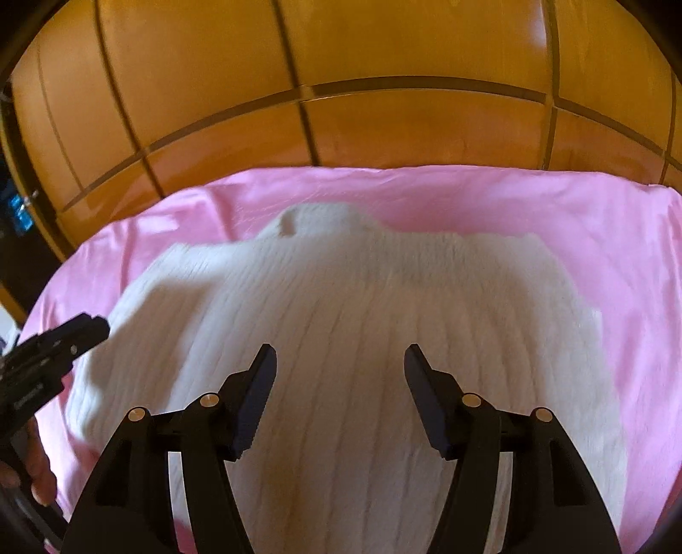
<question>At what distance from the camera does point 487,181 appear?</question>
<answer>0.293 m</answer>
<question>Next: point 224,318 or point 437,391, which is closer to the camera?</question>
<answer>point 437,391</answer>
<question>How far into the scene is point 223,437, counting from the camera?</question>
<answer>0.061 m</answer>
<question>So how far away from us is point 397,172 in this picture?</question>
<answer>0.352 m</answer>
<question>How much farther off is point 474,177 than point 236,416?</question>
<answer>0.235 m</answer>
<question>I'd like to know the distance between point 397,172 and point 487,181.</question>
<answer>0.130 m</answer>
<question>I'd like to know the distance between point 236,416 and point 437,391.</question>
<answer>0.066 m</answer>
